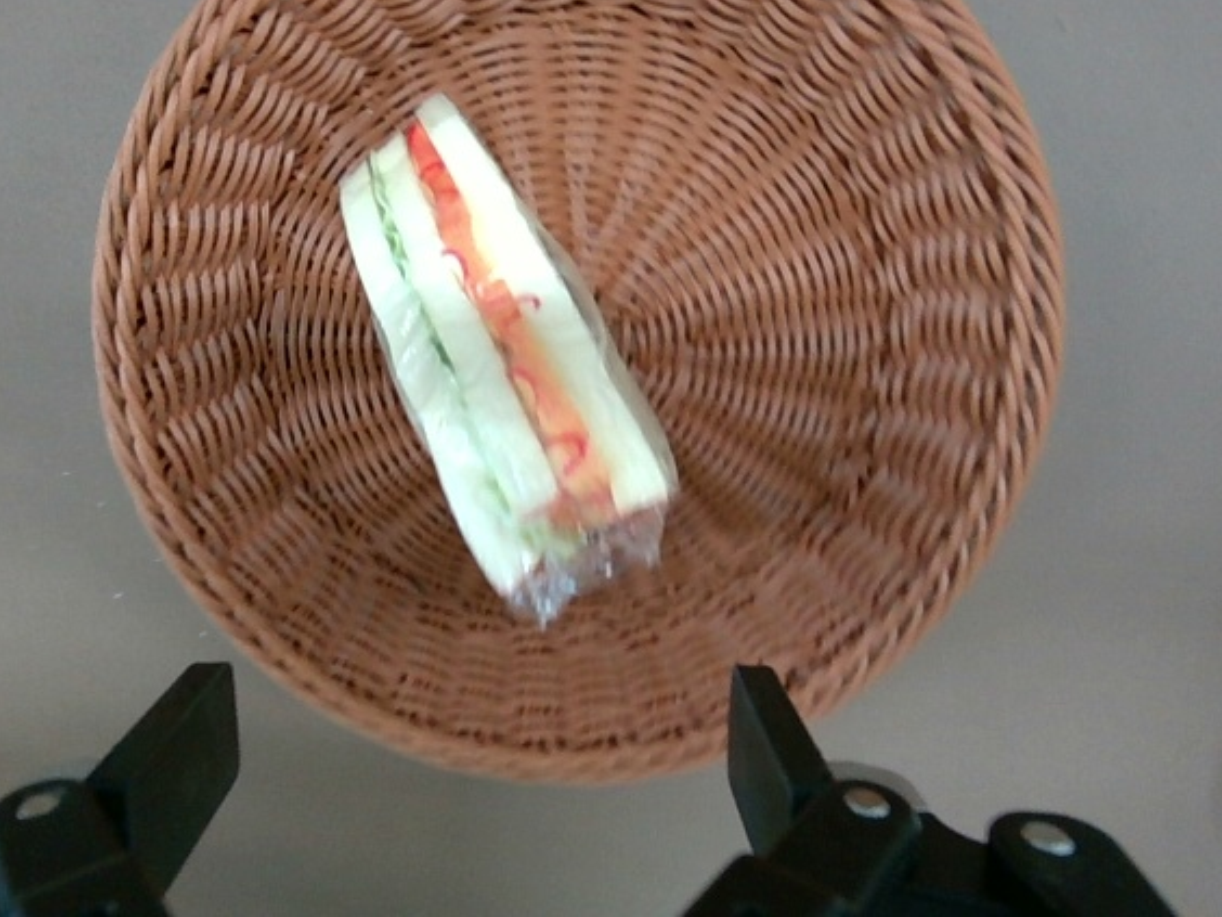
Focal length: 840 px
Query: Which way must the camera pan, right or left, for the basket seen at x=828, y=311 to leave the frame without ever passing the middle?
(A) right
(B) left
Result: B
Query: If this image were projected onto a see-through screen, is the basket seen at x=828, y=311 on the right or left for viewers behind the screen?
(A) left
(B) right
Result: A
